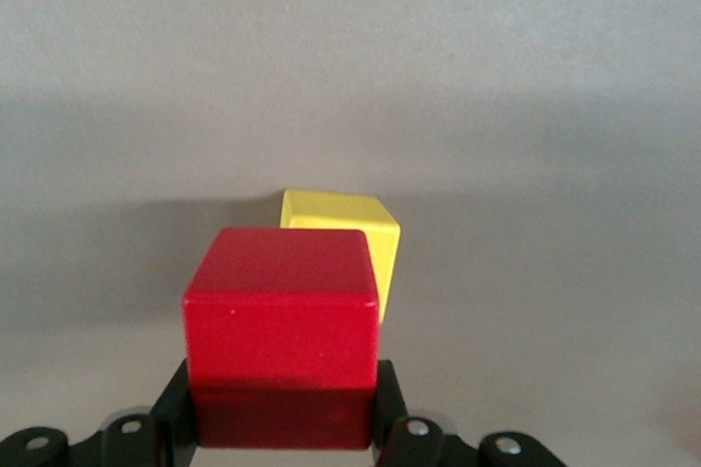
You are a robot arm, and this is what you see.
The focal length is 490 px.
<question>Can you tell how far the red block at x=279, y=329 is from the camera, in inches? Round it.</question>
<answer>The red block at x=279, y=329 sits 5 inches from the camera.</answer>
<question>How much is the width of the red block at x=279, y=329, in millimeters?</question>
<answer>Width-wise, the red block at x=279, y=329 comes in at 49 millimeters.</answer>
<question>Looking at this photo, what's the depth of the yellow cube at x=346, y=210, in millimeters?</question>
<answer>The range from the camera to the yellow cube at x=346, y=210 is 230 millimeters.</answer>
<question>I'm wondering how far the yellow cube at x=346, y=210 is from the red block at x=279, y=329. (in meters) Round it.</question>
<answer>The estimated distance from the yellow cube at x=346, y=210 to the red block at x=279, y=329 is 0.11 meters.</answer>
